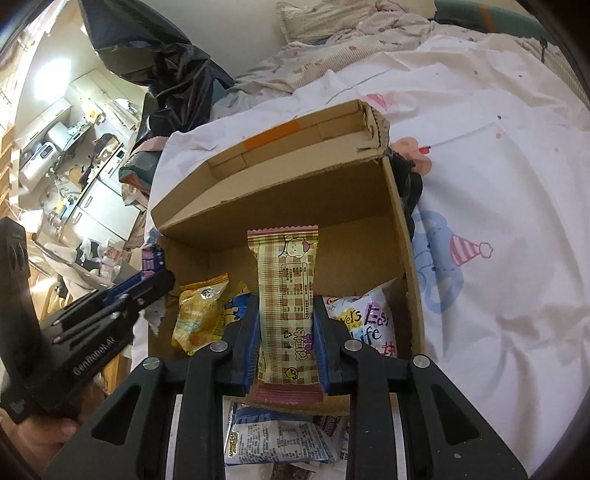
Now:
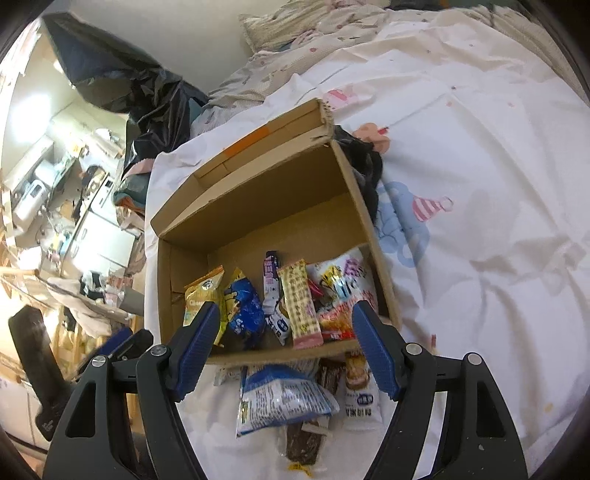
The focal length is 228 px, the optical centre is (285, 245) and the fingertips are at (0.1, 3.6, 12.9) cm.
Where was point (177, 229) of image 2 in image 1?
[180, 225]
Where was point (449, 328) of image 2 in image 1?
[464, 382]
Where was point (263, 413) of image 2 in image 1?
[255, 451]
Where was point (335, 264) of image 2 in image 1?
[354, 308]
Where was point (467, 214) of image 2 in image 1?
[503, 265]
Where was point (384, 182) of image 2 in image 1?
[420, 209]
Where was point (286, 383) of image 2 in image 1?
[283, 425]
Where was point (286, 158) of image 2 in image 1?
[325, 168]
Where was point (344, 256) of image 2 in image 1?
[366, 297]
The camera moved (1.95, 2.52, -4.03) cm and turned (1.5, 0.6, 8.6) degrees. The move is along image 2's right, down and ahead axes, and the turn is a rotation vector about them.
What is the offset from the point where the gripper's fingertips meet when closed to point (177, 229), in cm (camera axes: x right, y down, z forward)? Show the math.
Match in image 1: (180, 225)
Lens distortion: too large to triangulate
Depth by eye ≈ 29.5 cm
Right of the camera ≈ -15.3 cm
Down from the camera ≈ -2.4 cm
Offset = (right, down, depth) − fingertips = (-15.3, -2.4, 29.5) − (0.1, 3.6, 12.9) = (-15.4, -6.0, 16.6) cm
Would the fingertips close on that exact spot? no
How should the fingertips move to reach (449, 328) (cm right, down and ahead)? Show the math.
Match in image 1: (464, 382)
Lens distortion: too large to triangulate
Depth by eye ≈ 16.7 cm
Right of the camera ≈ 15.8 cm
Down from the camera ≈ 7.9 cm
Offset = (right, down, depth) − fingertips = (15.8, 7.9, 16.7) − (0.1, 3.6, 12.9) = (15.7, 4.3, 3.8) cm
Would the fingertips close on that exact spot? no
